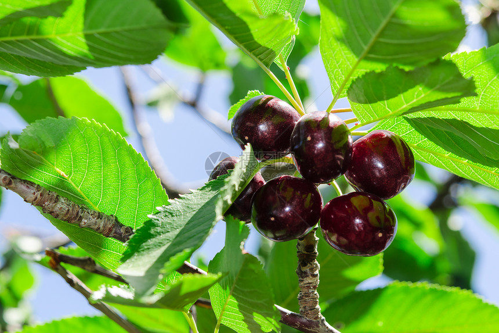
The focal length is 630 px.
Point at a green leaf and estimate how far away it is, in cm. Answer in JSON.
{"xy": [164, 294], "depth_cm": 17.1}
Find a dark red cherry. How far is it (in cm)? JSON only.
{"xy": [358, 224], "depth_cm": 20.0}
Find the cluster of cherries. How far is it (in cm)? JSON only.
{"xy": [319, 166], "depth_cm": 19.7}
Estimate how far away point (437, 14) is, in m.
0.17
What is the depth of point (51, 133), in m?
0.21
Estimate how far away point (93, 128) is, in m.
0.21
